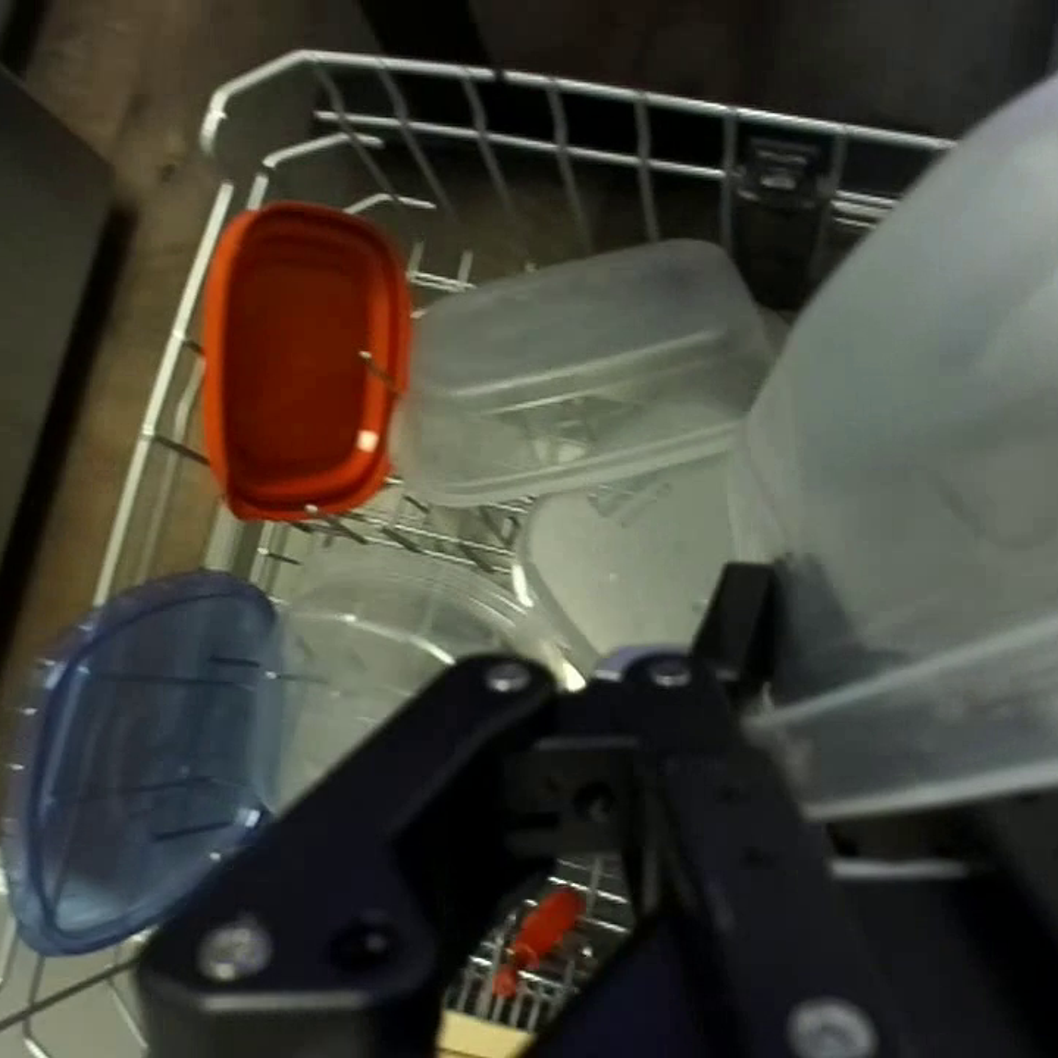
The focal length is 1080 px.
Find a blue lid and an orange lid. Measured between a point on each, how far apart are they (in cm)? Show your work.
Blue lid: pixel (141, 773), depth ≈ 53.9 cm
Orange lid: pixel (304, 288), depth ≈ 57.2 cm
Difference in the image plane ≈ 26.0 cm
Depth difference = 57.2 - 53.9 = 3.3 cm
Total distance = sqrt(difference in the image plane^2 + depth difference^2) = sqrt(26.0^2 + 3.3^2) = 26.2 cm
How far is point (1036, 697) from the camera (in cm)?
10.7
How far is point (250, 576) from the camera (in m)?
0.603
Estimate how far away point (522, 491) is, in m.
0.521
